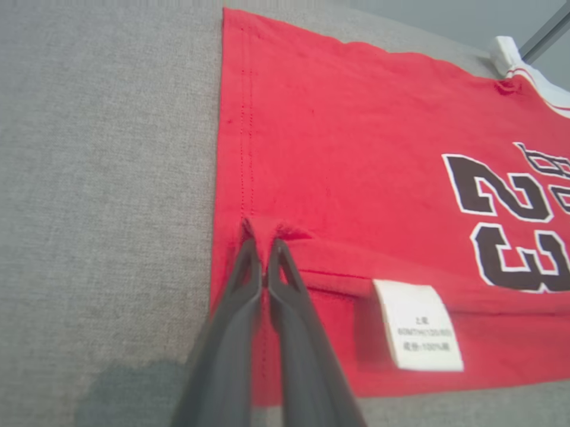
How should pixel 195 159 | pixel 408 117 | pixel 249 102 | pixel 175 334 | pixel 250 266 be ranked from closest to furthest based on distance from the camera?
pixel 250 266 → pixel 175 334 → pixel 195 159 → pixel 249 102 → pixel 408 117

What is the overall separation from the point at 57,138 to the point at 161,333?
0.10m

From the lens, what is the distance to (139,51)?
17.6 centimetres

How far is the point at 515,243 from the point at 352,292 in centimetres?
11.8

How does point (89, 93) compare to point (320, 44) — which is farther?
point (320, 44)

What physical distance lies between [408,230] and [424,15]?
625 millimetres

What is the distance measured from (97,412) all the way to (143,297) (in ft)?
0.14

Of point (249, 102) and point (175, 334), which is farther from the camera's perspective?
point (249, 102)

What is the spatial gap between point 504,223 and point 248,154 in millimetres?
162

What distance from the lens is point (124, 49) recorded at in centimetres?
17.3

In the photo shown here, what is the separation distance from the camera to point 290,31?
220 millimetres

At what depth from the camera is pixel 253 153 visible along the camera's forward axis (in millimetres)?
155

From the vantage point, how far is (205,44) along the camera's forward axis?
196 mm

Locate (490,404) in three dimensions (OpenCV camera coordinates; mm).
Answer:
(101, 94, 138)

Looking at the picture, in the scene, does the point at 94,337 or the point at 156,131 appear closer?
the point at 94,337

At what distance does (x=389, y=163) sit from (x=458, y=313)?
0.09m

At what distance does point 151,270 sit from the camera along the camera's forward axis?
4.58 inches

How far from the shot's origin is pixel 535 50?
65.9 centimetres

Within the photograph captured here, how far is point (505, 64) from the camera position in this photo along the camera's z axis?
0.29 metres

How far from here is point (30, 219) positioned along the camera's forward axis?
11.2 centimetres

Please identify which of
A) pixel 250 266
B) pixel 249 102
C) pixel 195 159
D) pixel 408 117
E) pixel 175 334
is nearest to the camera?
pixel 250 266

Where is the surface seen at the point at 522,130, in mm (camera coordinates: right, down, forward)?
(197, -69, 246)

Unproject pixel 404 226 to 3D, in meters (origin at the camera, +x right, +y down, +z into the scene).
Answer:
(0.066, 0.007, 0.163)
